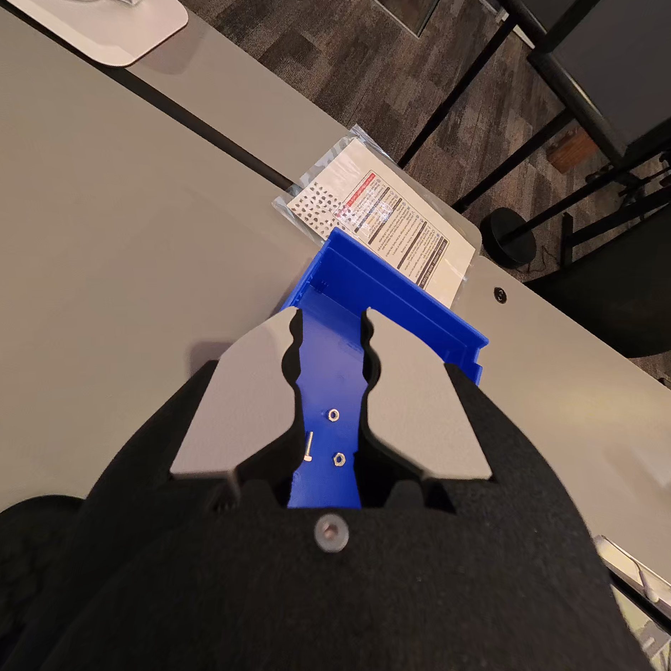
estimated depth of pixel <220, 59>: 15.7 inches
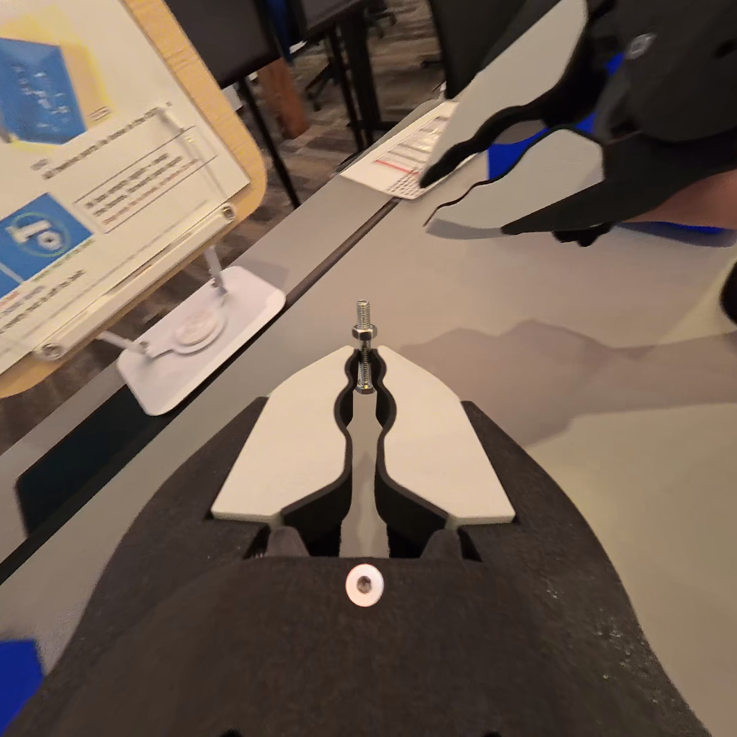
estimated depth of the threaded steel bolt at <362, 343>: 5.3 inches
